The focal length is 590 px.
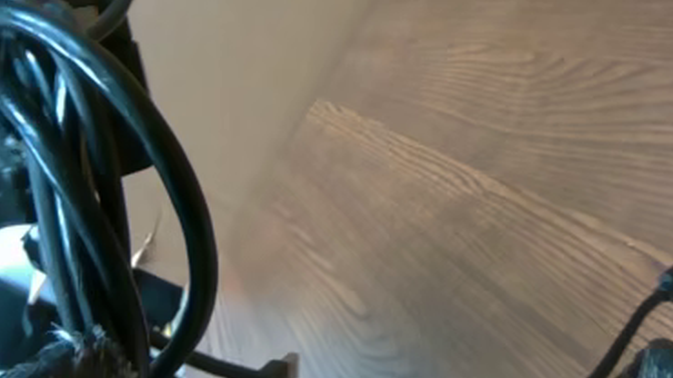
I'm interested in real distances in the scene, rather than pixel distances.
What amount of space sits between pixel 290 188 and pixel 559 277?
52.5 cm

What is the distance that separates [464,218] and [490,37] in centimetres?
22.4

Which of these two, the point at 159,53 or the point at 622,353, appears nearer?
the point at 622,353

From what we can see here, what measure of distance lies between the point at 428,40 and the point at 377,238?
280 millimetres

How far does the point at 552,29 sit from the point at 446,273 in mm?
244

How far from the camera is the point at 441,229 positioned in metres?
0.519

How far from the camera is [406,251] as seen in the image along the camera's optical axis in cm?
54.7

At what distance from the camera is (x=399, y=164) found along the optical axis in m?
0.637

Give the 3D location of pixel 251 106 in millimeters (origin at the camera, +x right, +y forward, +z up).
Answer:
(-133, 955, 134)

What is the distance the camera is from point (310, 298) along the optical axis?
65.8 centimetres

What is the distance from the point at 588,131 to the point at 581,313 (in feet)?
0.465

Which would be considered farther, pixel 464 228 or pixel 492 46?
pixel 492 46

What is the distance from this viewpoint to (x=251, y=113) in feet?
3.143

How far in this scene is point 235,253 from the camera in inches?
36.04

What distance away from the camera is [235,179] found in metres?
0.973

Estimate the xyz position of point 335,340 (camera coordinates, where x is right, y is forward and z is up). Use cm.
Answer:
(0.1, 57.6, -14.4)

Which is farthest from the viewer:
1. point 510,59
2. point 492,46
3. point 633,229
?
point 492,46

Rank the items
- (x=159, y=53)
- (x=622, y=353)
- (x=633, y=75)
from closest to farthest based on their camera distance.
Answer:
(x=622, y=353)
(x=633, y=75)
(x=159, y=53)

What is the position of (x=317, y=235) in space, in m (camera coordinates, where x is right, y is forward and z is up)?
(-0.021, 0.716, -0.054)

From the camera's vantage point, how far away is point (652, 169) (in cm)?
36.4

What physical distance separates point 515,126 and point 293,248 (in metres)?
0.350

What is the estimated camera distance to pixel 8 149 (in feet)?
0.469

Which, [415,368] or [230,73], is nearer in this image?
[415,368]
